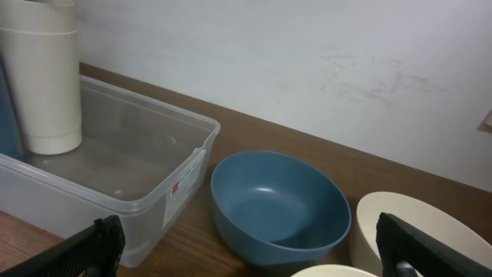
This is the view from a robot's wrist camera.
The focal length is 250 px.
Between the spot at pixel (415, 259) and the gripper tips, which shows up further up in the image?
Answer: The gripper tips.
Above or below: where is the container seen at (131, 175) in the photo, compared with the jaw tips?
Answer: Above.
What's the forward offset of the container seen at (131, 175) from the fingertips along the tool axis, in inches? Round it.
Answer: 9 in.
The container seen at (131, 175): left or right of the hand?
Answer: Left.
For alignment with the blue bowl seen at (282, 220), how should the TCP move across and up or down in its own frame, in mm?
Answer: 52 mm to the right / 175 mm down.
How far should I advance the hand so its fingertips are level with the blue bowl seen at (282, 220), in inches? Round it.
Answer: 8 in.
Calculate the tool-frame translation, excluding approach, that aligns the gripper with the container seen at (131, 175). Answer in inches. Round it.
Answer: 6 in to the left / 5 in down.
